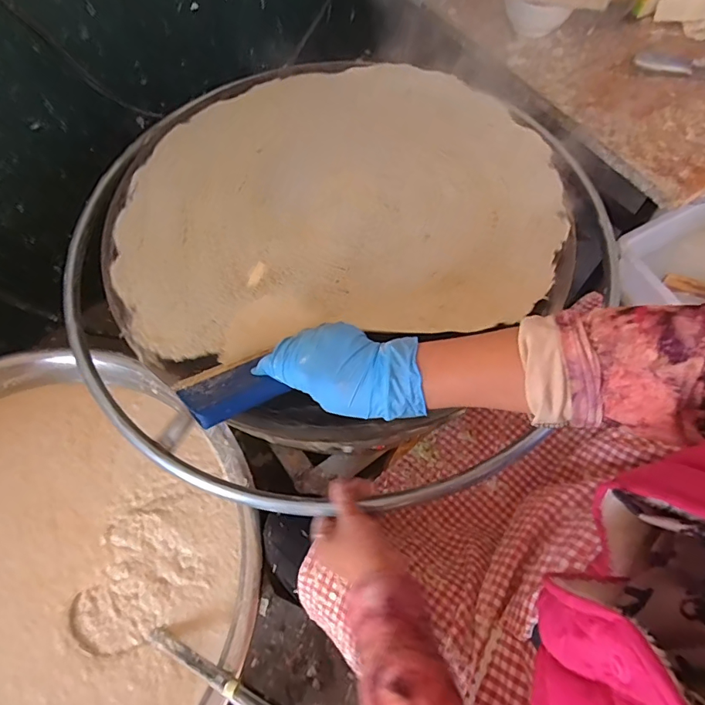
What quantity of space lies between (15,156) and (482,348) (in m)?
0.93

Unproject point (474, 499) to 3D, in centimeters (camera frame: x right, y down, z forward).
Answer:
(15.4, 18.5, 60.0)

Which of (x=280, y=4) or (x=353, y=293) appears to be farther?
(x=280, y=4)

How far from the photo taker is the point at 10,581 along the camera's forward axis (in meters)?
0.63

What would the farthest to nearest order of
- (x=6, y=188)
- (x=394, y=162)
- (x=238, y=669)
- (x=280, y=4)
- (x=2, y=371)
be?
(x=280, y=4), (x=6, y=188), (x=2, y=371), (x=394, y=162), (x=238, y=669)

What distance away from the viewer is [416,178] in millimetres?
636

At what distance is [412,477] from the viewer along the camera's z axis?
0.60 m

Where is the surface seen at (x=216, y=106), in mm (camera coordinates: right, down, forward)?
(-200, -362, 703)

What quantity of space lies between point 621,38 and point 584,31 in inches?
2.34

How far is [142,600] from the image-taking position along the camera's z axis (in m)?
0.62

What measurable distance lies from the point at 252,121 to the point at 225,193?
129mm

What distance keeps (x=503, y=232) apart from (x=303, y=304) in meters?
0.26

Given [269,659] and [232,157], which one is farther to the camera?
[269,659]

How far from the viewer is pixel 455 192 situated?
0.62m

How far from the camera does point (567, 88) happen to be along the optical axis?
0.73 m

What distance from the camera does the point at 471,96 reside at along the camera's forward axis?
67.7 centimetres

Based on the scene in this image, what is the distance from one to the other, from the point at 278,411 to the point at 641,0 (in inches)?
35.03

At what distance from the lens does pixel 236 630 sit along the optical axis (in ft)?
1.82

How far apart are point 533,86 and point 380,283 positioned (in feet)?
1.51

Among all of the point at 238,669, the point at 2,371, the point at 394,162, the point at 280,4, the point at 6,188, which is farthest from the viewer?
the point at 280,4

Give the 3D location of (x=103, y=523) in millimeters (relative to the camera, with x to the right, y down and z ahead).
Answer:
(-345, 237, 662)

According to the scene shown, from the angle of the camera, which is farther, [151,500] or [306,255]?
[151,500]

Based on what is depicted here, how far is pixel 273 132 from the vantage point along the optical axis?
0.67 m
